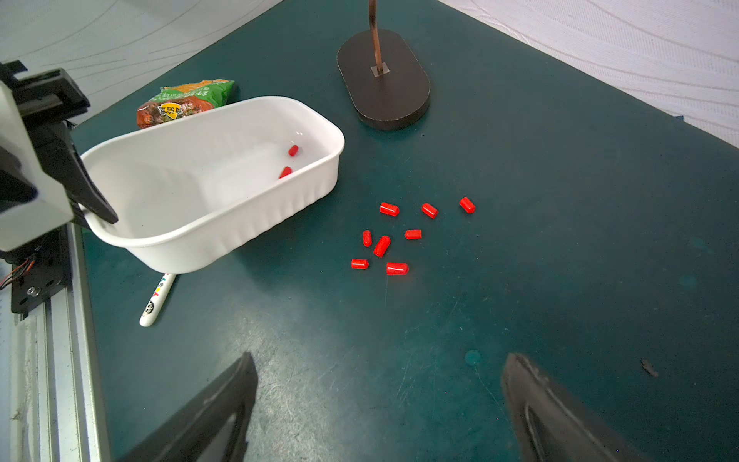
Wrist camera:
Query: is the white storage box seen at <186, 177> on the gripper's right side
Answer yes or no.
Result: No.
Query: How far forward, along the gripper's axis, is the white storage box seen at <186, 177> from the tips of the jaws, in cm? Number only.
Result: 25.3
